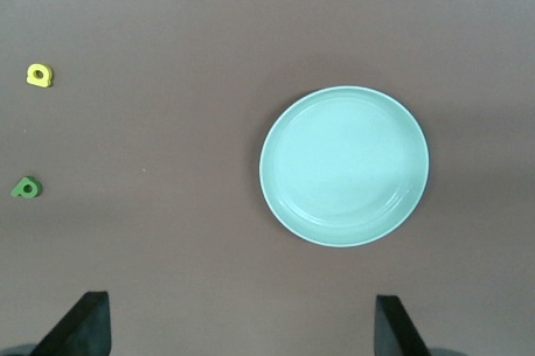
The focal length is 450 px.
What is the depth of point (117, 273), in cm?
58.4
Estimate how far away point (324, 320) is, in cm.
60.3
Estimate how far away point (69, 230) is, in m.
0.568
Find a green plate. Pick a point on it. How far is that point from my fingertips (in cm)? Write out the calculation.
Where the fingertips would meet: at (246, 305), depth ≈ 16.4 cm
Green plate: at (345, 156), depth ≈ 54.0 cm
Forward = object depth - fingertip depth = 54.0 - 16.4 = 37.6 cm
Right of the fingertips ≈ 9.3 cm
Down from the fingertips ≈ -4.0 cm
Total distance = sqrt(forward^2 + right^2 + down^2) = sqrt(37.6^2 + 9.3^2 + (-4.0)^2) = 38.9 cm
